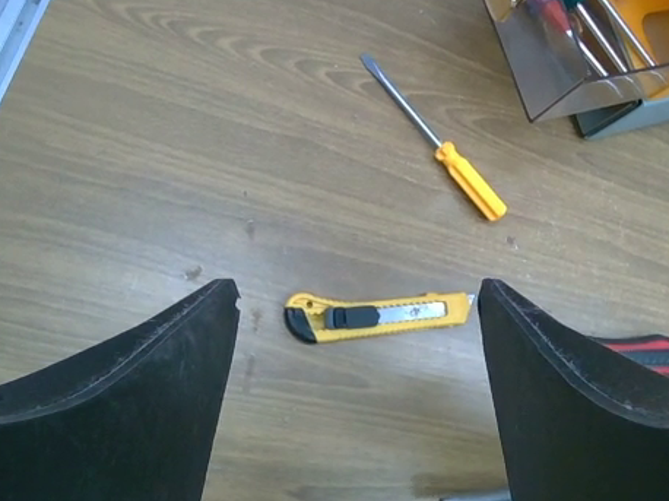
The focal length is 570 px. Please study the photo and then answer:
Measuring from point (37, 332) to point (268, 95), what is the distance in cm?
21.1

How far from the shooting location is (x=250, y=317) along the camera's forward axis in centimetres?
37.6

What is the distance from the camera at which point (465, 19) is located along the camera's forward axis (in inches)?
18.01

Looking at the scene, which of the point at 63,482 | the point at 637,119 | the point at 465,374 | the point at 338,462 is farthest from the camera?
the point at 637,119

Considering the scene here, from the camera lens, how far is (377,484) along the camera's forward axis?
1.220 feet

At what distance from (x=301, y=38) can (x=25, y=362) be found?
281 mm

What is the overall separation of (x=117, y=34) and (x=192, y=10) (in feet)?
0.18

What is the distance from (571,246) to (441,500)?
8.32 inches

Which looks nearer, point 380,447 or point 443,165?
point 380,447

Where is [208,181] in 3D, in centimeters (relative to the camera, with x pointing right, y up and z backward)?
(-8.4, 4.6, -38.8)

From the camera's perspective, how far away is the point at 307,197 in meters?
0.40

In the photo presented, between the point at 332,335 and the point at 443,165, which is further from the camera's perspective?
the point at 443,165

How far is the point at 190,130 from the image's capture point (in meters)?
0.39

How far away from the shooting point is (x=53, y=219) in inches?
14.33

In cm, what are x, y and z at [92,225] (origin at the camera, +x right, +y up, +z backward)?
(-15.0, 1.6, -36.8)

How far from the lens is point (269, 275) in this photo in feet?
1.26

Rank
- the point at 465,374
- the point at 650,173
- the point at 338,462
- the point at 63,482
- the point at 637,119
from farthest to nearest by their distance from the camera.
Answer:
the point at 650,173 > the point at 637,119 > the point at 465,374 > the point at 338,462 > the point at 63,482

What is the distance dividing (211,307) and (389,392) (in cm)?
27.4

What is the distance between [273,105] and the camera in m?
0.41

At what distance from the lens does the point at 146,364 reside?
98mm

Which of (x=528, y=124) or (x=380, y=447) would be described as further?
(x=528, y=124)

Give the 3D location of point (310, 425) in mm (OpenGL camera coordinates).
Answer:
(-15, -111, -371)

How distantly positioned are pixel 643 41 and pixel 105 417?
0.44 meters
